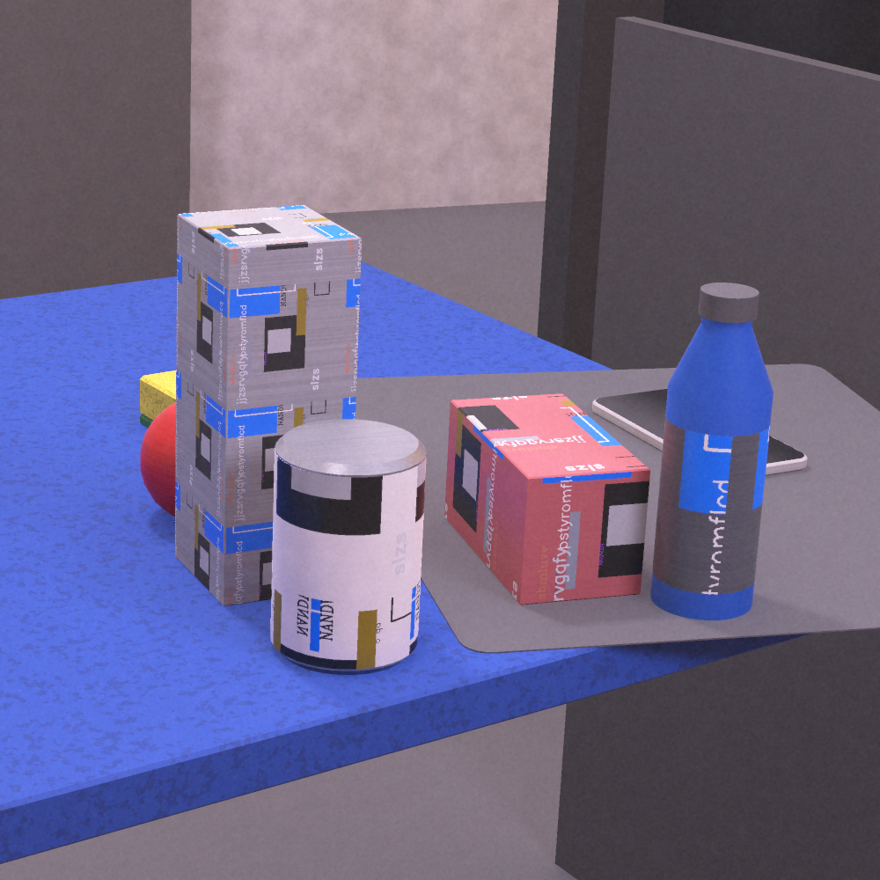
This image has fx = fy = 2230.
The point at 395,535 is at a depth of 1075 mm.
Seen from the camera, the bottle at 714,463 lies at a depth of 1146 mm.
The distance between the lens and the can at 347,546 is 1067 mm.
The z-distance from the camera to the point at 583,546 is 1182 mm.
The distance of the can at 347,546 from the point at 423,346 is about 564 mm.
The real-world distance between the bottle at 714,463 and the point at 219,425 is approximately 254 mm.
By my estimate, the box at 254,375 is 1129 mm from the camera.
The real-world distance between the point at 395,535 and the box at 254,375 is approximately 120 mm.
